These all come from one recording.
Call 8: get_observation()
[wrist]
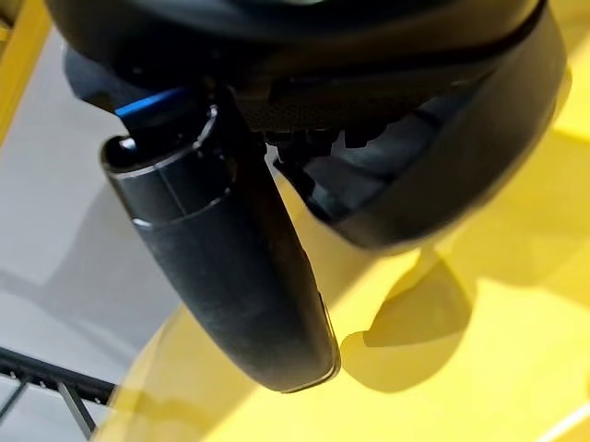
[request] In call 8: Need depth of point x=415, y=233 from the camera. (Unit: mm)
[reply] 137 millimetres
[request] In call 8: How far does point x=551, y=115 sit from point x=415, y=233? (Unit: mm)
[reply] 74 millimetres
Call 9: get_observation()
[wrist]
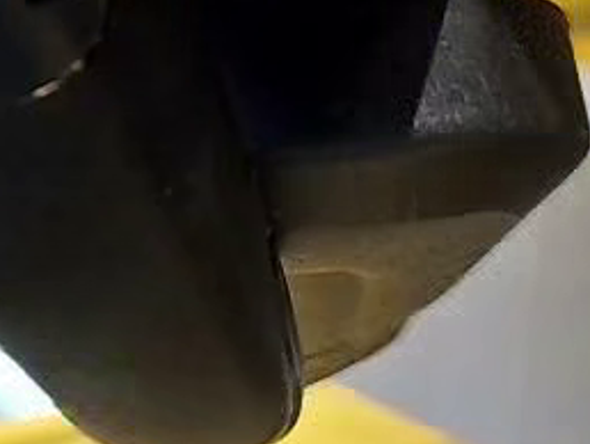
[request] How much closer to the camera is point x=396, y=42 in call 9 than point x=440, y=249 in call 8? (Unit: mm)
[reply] 58 millimetres
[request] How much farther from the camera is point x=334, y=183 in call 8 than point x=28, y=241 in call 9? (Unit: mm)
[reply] 71 millimetres
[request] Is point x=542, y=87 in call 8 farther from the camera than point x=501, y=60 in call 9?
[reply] yes
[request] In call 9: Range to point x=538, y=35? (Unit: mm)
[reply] 80 millimetres
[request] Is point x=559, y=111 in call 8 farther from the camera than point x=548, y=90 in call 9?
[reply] yes
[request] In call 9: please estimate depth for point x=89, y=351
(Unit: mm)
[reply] 77 millimetres
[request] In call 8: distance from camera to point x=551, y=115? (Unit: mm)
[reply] 121 millimetres
